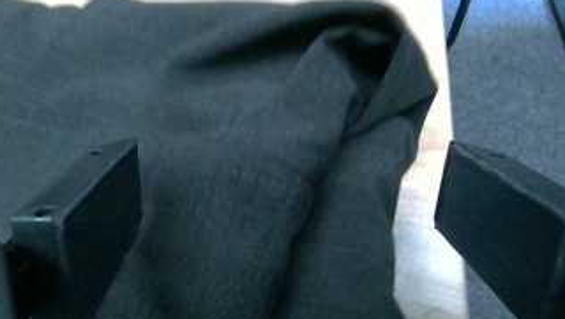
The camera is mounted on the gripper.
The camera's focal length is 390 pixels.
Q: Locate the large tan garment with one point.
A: No large tan garment in view, so I can't say.
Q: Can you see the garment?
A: yes
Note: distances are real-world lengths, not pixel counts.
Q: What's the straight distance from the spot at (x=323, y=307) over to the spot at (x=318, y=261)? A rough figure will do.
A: ~10 millimetres
